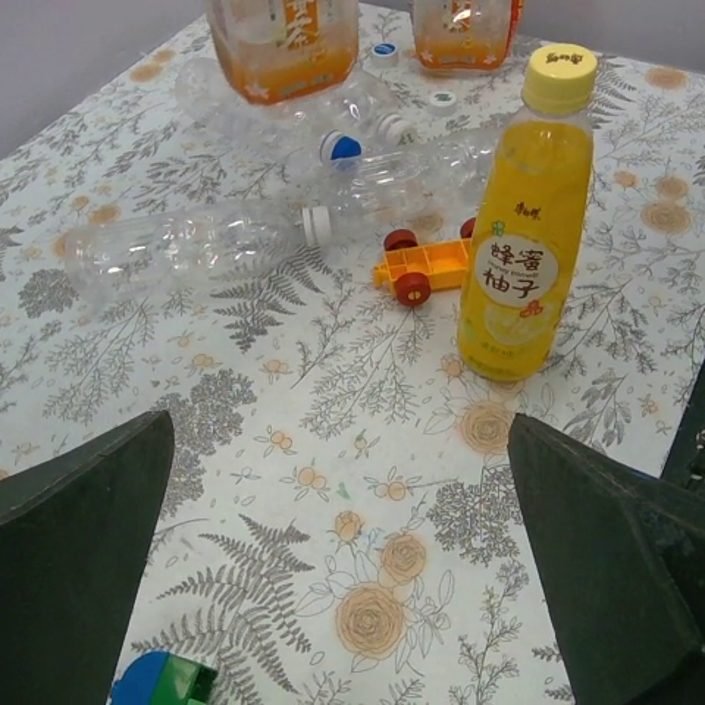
1. If x increases rightward in the image, is the image x of the white cap at x=317, y=226 minus the image x of the yellow bottle at x=529, y=221 positive or negative?
negative
2. From the camera's view, which side of the white cap at x=317, y=226 should you push, left or right, to slide it away from the yellow bottle at x=529, y=221?
right
3. Assuming they are the same real size, which would fill less of this camera's frame, the white cap at x=317, y=226 or the yellow bottle at x=529, y=221?
the white cap
4. If objects were handed over in order from the top of the image to the bottom, which of the orange bottle at x=281, y=50 or the yellow bottle at x=529, y=221 would be handed over last?
the yellow bottle
5. At a constant speed, which of the yellow bottle at x=529, y=221 or the white cap at x=317, y=226 would the camera reach later if heading straight for it?
the white cap
6. If the photo is trimmed a little at a time from the top, which of the white cap at x=317, y=226 or the orange bottle at x=281, y=50 gets cut off first?
the orange bottle
